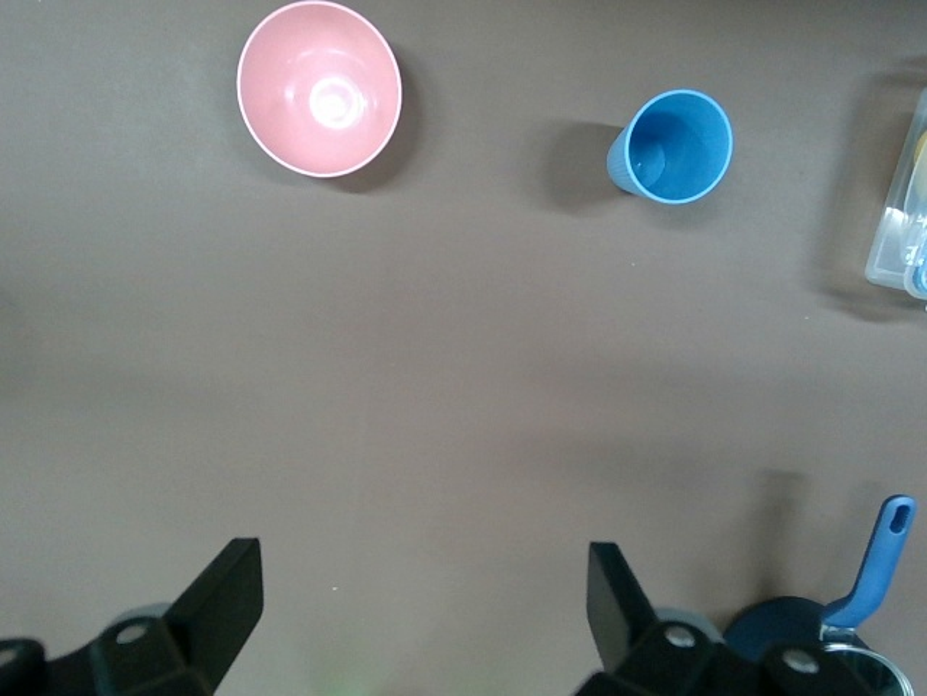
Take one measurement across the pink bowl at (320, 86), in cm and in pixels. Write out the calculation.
Real size: about 13.5 cm
Opposite edges: (238, 88), (400, 88)
Size in the image = 400 - 238 = 162 px
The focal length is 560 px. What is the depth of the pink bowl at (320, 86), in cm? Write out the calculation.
Distance from the camera = focal length * real size / size in the image = 560 * 13.5 / 162 = 46.7 cm
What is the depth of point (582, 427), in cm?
58.8
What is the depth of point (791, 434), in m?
0.594
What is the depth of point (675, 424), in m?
0.589
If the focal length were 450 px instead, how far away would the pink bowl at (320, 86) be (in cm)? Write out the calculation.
Distance from the camera = focal length * real size / size in the image = 450 * 13.5 / 162 = 37.5 cm
